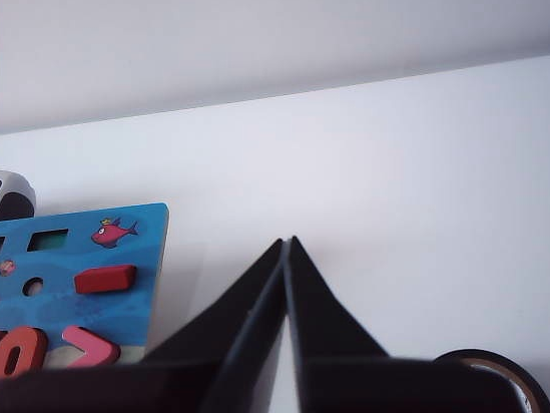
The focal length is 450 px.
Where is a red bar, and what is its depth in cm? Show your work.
Position in the image: (110, 278)
Endpoints: (74, 282), (135, 276)
Size in the image = √((135 − 74)² + (282 − 276)²) = 61 px
Physical size ≈ 3.3 cm
Distance from the camera = focal length × physical size ÷ size in the image = 450 × 3.3 ÷ 61 = 24.3 cm
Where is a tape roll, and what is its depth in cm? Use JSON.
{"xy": [531, 395], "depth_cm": 20.7}
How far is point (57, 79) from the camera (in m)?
0.541
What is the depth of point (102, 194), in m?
0.423
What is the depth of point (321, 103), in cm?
50.6
